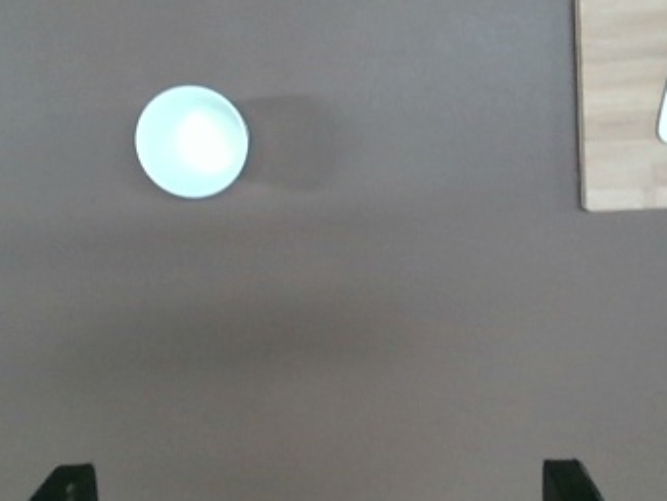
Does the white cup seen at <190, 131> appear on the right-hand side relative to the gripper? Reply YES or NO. NO
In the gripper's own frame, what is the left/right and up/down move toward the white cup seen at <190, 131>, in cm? left 11.6 centimeters; up 6.3 centimeters
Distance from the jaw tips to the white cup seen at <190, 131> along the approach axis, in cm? about 39.6 centimeters
